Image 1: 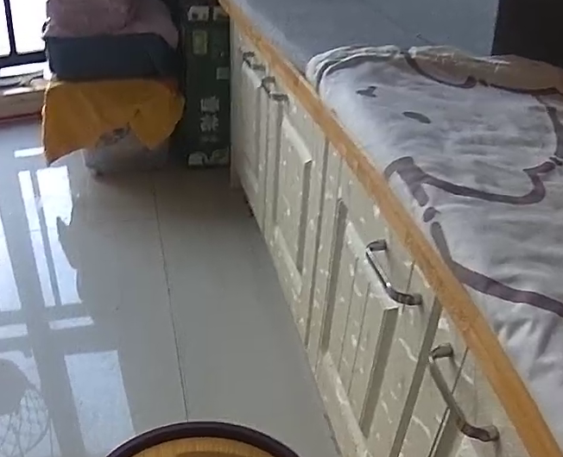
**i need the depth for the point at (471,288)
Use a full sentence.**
From the viewpoint of this photo, the point at (471,288) is 42.8 centimetres away.

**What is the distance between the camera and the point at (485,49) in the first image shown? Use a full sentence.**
Looking through the camera, the point at (485,49) in the first image shown is about 81.0 centimetres away.

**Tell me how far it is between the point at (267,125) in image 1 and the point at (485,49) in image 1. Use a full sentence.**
From the point at (267,125) in image 1 to the point at (485,49) in image 1 it is 50.4 centimetres.

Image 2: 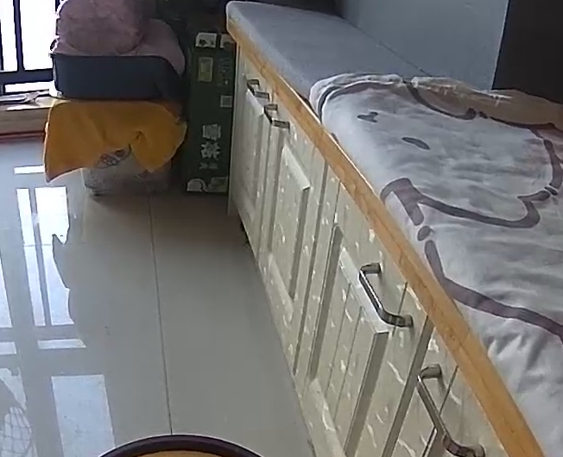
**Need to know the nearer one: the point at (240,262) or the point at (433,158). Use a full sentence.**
In this photo, of the point at (240,262) and the point at (433,158), the one closer to the camera is the point at (433,158).

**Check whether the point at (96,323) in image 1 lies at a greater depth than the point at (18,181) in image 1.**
nope

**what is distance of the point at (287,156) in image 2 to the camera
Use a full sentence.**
The z-distance from the camera to the point at (287,156) in image 2 is 107.6 centimetres.

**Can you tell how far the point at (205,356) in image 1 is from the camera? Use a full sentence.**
The z-distance from the camera to the point at (205,356) in image 1 is 112.5 centimetres.

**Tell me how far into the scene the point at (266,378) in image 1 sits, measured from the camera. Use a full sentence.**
Relative to the camera, the point at (266,378) in image 1 sits at a depth of 108.3 centimetres.

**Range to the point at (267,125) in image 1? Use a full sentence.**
The camera sees the point at (267,125) in image 1 at a depth of 121.4 centimetres.

